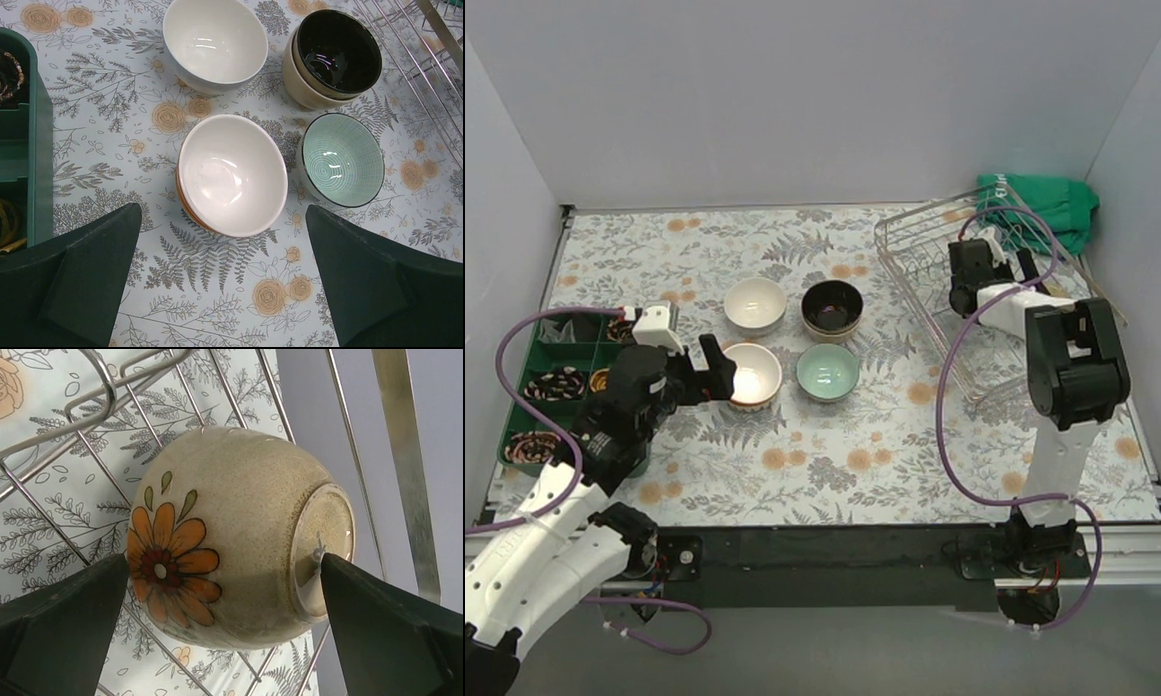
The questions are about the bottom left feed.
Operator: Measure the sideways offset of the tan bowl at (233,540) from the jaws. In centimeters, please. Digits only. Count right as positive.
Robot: +0.5
